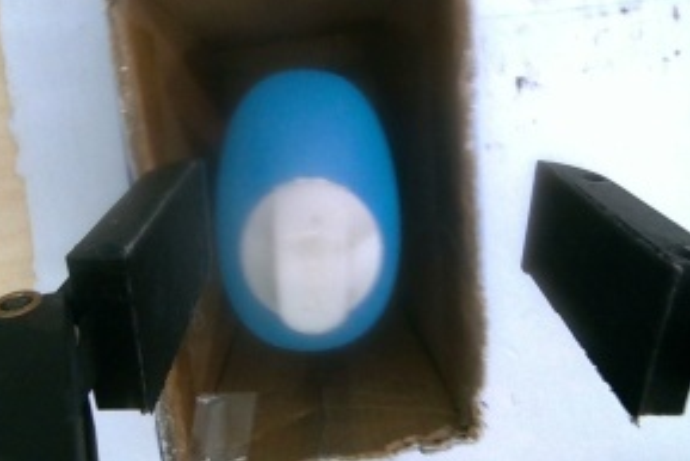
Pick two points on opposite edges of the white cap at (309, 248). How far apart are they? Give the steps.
Actual size ≈ 3.5 cm
Edges: (262, 201), (361, 300)
Size in pixels = √((361 - 262)² + (300 - 201)²) = 140 px
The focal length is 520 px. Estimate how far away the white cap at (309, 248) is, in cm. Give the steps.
Distance from the camera = focal length · actual size / size in pixels = 520 · 3.5 / 140 = 13.0 cm
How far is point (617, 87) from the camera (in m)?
0.31
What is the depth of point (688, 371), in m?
0.07
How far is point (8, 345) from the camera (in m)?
0.06
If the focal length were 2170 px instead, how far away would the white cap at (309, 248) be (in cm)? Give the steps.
Distance from the camera = focal length · actual size / size in pixels = 2170 · 3.5 / 140 = 54.2 cm
